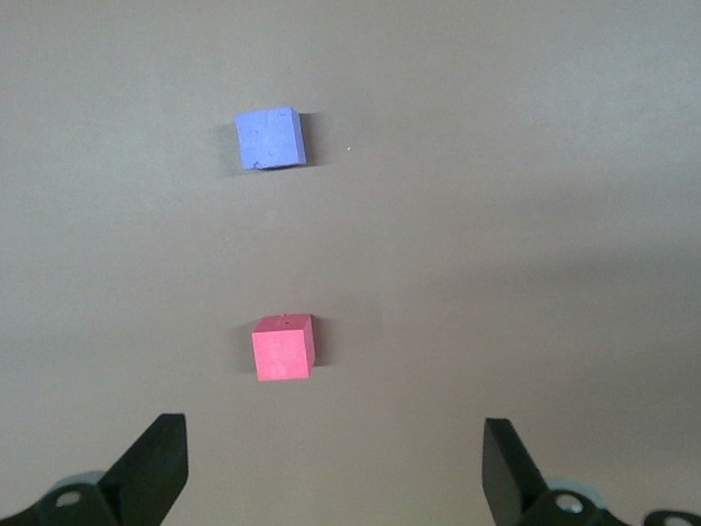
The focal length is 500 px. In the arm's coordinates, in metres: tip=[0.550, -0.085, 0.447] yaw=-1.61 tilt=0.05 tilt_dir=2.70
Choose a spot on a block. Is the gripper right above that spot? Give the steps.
Block: pixel (283, 340)
Where the gripper would land: (366, 257)
Offset right in the picture ≈ -0.096 m
Offset up in the picture ≈ -0.087 m
Picture right, in the arm's axes = (cos(yaw), sin(yaw)) = (cos(-1.61), sin(-1.61)) = (-0.039, -0.999)
Picture up, in the arm's axes = (-sin(yaw), cos(yaw)) = (0.999, -0.039)
Move = offset right · picture right + offset up · picture up = -0.096 · (-0.039, -0.999) + (-0.087) · (0.999, -0.039) = (-0.083, 0.099) m
Goal = tip + move = (0.550, -0.085) + (-0.083, 0.099) = (0.467, 0.014) m
Distance to move = √((-0.083)² + 0.099²) = 0.129 m
Lined up (within 0.02 m)? 0.129 ≥ 0.02, so no
